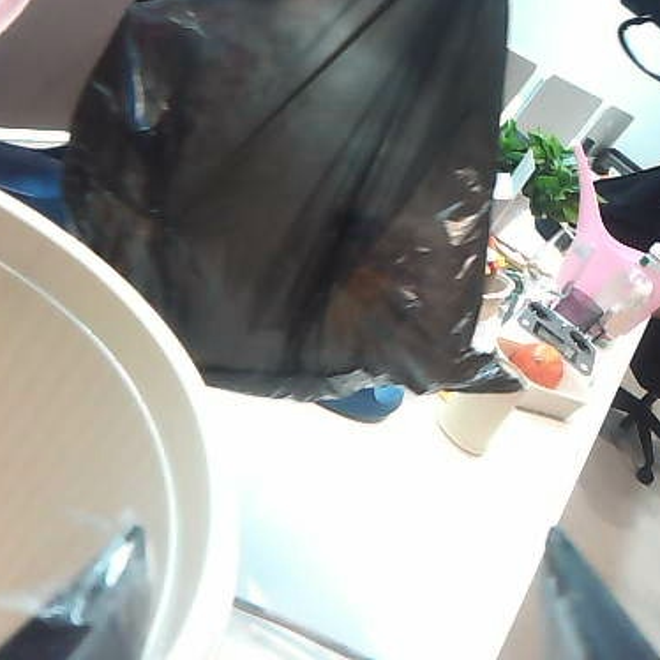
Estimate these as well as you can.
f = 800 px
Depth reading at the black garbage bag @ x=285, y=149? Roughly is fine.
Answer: roughly 18 inches
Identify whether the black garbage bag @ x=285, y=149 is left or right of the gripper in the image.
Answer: left
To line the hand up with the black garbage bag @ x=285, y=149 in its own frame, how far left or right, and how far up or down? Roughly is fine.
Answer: left 3 inches, down 4 inches
